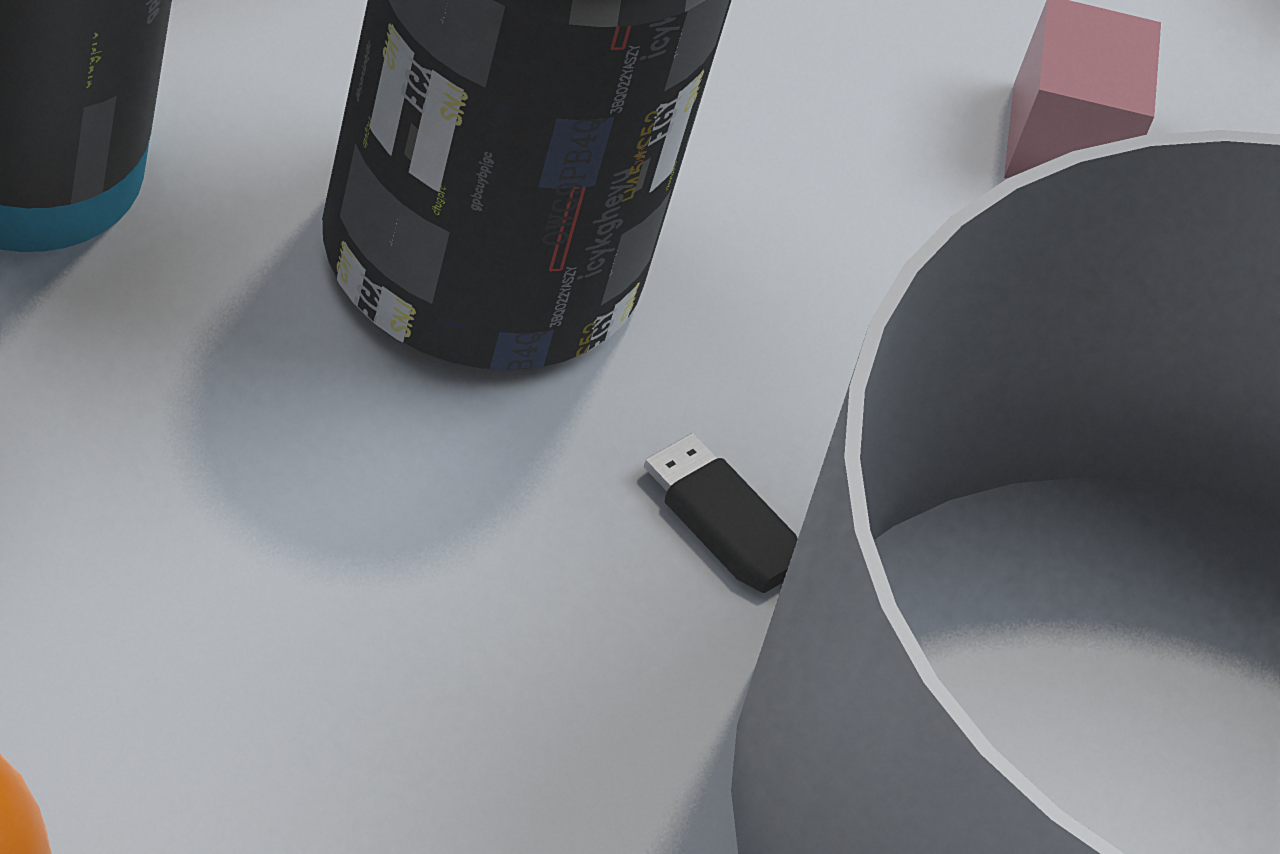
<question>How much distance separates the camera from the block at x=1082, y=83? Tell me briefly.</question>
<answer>97.6 cm or so.</answer>
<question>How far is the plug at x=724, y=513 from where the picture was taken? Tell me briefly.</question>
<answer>Roughly 90.6 cm from the viewpoint.</answer>
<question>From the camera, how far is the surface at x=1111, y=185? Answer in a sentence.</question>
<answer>It's about 85.4 cm away.</answer>
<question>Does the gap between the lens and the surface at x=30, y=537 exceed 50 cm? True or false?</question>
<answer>true</answer>
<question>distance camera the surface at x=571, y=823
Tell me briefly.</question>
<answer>Estimated at 85.7 cm.</answer>
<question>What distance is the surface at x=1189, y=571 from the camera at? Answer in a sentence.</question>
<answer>It's roughly 92.6 cm from the lens.</answer>
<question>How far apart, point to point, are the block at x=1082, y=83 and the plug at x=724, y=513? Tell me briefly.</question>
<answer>14.8 cm</answer>
